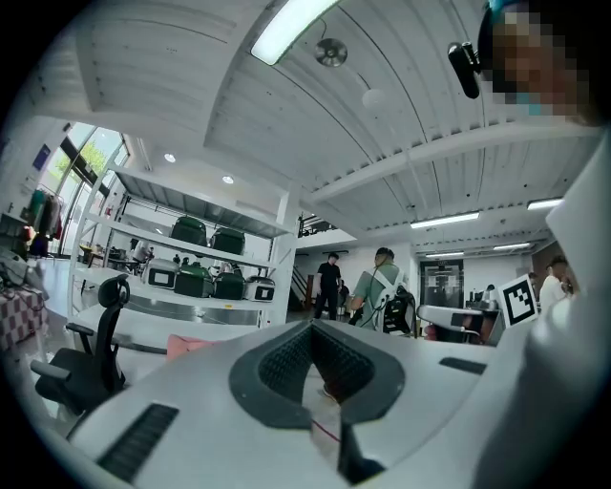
<question>Along the viewing direction, how far away is pixel (399,172) in feet? Number only.</question>
<answer>5</answer>
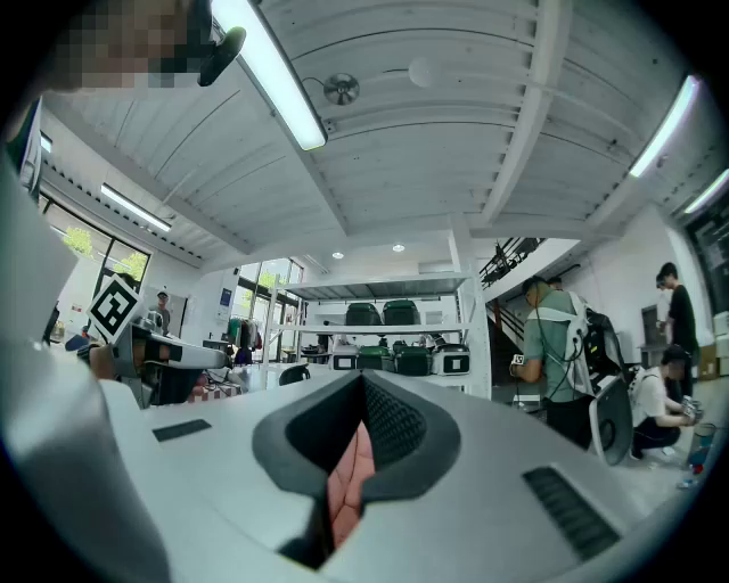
<question>Along the viewing direction, how far away is pixel (448,158) in feet? Number only.</question>
<answer>4</answer>
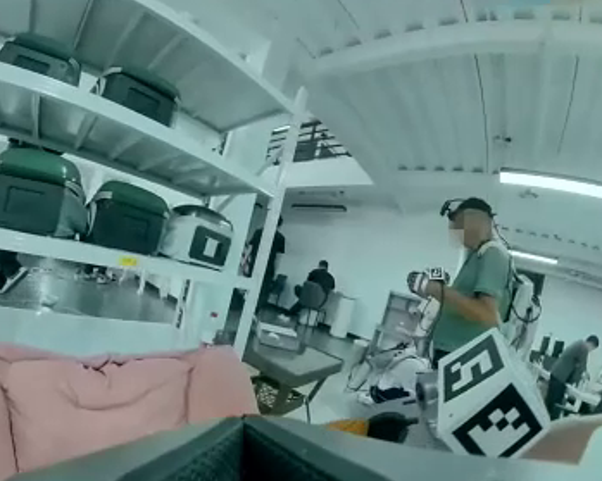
<question>Along the viewing direction, how far away is pixel (404,214) in feet? Number only.</question>
<answer>14</answer>
